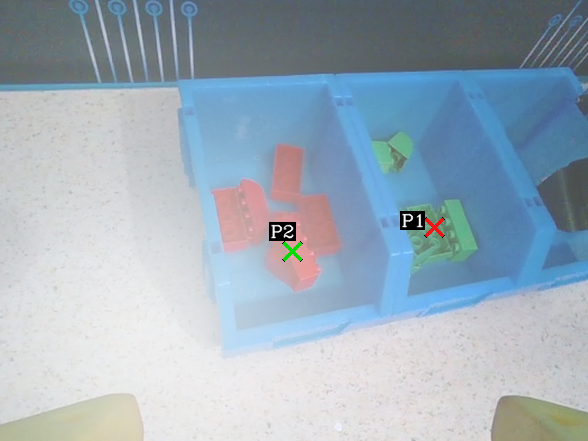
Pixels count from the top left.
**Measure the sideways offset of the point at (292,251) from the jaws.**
2.1 centimeters left

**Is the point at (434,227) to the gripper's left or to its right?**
Right

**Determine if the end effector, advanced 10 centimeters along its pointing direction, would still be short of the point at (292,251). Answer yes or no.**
Yes

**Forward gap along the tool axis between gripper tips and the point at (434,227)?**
39.0 centimeters

